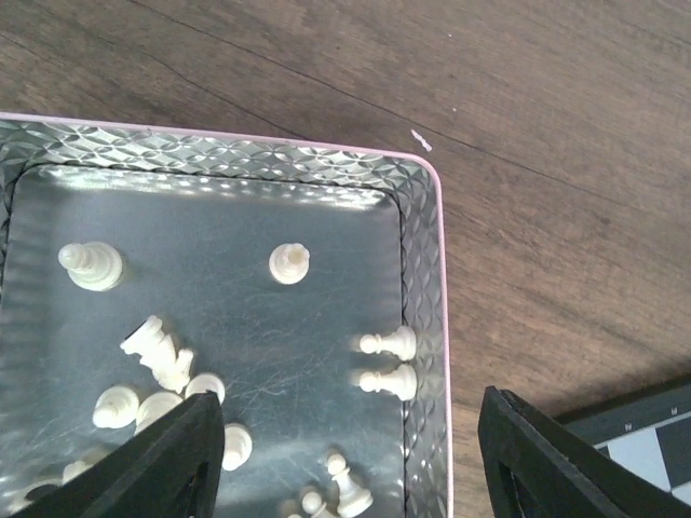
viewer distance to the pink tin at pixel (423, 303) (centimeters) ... 18.4
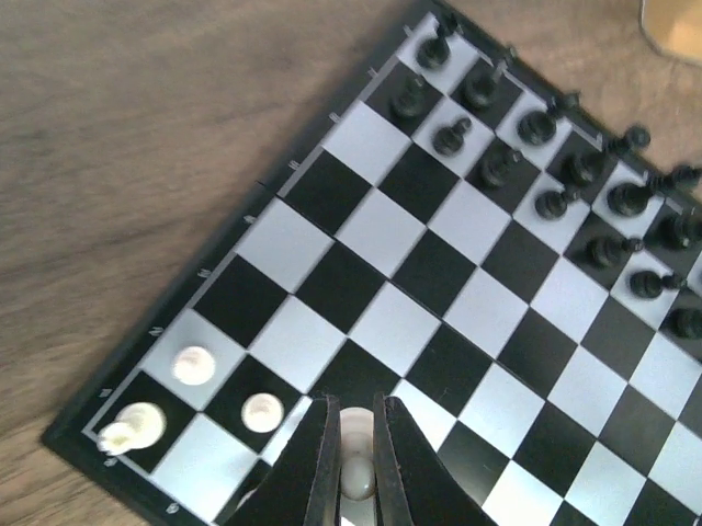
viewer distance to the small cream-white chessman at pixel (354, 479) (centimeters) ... 8.3
